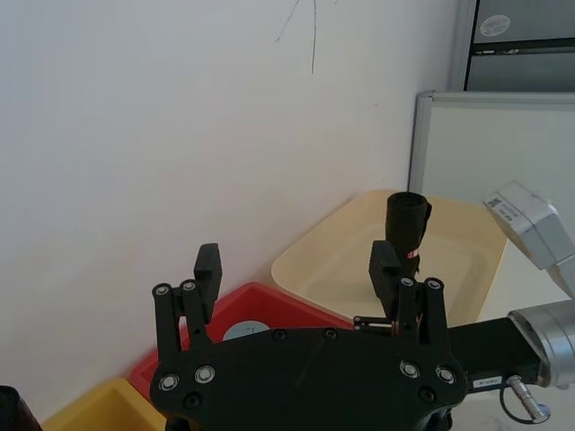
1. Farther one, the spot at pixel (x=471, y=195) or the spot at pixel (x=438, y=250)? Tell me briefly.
It would be the spot at pixel (x=471, y=195).
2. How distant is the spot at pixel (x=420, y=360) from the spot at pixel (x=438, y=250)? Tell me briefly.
Straight line: 22.8 inches.
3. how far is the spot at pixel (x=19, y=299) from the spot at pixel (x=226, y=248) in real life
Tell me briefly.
About 8.4 inches.
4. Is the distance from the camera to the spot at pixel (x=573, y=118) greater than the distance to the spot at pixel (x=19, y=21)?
Yes.
